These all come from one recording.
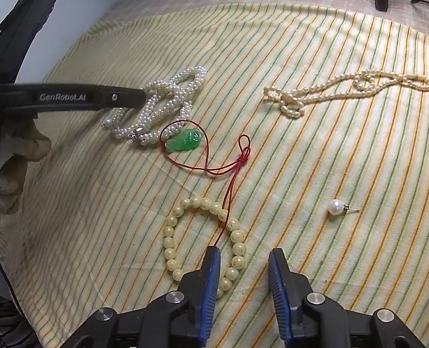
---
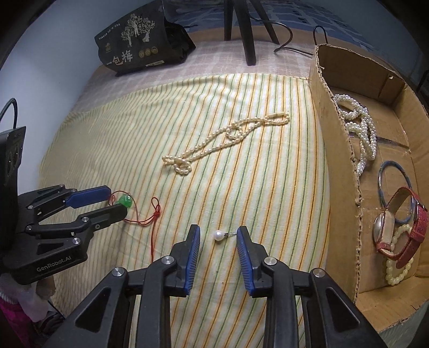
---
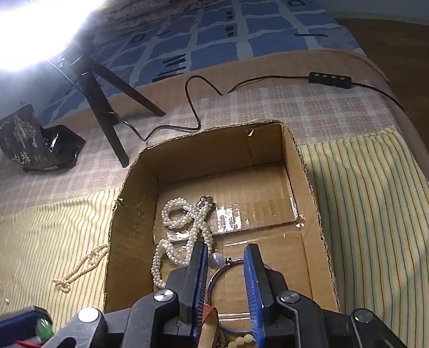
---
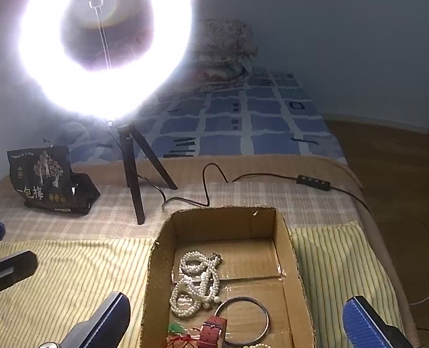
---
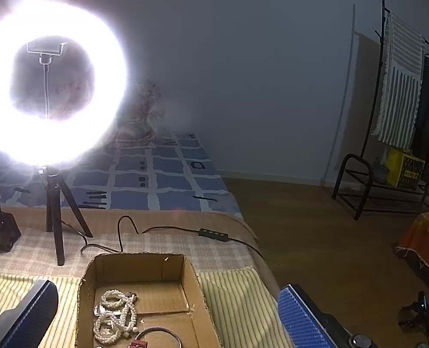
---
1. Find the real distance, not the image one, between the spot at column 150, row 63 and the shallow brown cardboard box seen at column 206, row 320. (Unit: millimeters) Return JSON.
{"answer_mm": 1569}
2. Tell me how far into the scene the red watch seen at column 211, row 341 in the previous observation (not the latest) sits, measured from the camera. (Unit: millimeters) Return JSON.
{"answer_mm": 223}
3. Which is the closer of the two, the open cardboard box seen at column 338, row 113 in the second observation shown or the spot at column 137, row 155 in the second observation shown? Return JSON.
{"answer": "open cardboard box seen at column 338, row 113 in the second observation shown"}
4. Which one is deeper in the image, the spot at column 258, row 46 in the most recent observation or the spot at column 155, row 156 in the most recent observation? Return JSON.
{"answer": "spot at column 258, row 46 in the most recent observation"}
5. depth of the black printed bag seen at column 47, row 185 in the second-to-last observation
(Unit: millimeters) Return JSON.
{"answer_mm": 489}
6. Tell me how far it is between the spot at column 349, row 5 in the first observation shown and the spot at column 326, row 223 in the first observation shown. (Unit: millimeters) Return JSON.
{"answer_mm": 242}
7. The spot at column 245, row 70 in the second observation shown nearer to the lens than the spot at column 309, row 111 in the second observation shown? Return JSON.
{"answer": false}
